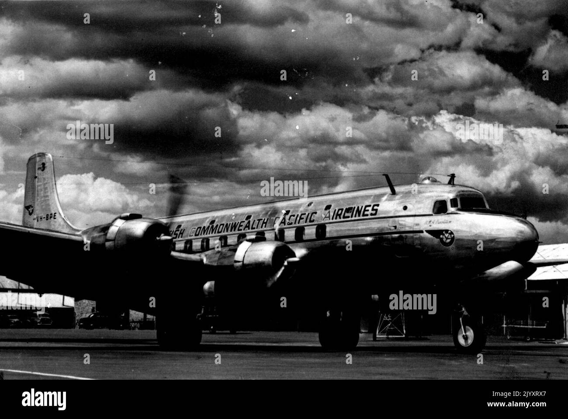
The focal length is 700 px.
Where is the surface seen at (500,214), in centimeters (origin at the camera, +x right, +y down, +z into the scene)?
(601, 13, 1958)

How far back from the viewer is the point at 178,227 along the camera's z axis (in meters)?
27.3

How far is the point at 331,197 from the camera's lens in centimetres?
2259

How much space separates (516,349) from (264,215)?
37.1 feet

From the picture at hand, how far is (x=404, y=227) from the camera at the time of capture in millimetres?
20344

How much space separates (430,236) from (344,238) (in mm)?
2670

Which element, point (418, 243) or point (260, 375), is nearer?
point (260, 375)

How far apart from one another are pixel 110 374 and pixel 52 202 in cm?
1710

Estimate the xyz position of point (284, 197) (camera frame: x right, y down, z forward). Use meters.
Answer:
(0.02, -0.41, 23.11)

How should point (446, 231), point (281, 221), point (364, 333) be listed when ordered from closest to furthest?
point (446, 231), point (281, 221), point (364, 333)

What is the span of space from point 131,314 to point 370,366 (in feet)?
172

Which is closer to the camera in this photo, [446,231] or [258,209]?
[446,231]

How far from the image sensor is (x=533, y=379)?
45.4 feet

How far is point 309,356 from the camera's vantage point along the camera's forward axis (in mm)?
19609

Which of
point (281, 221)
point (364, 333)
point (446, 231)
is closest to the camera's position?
point (446, 231)

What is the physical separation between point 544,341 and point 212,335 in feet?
61.4

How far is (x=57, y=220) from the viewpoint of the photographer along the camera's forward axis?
93.8ft

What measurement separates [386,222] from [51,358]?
9.93 metres

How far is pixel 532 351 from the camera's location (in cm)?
2609

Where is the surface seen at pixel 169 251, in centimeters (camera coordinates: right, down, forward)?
(-312, 114, 1925)

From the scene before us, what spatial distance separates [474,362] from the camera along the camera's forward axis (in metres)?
17.7

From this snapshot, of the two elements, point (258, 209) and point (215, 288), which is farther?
point (258, 209)
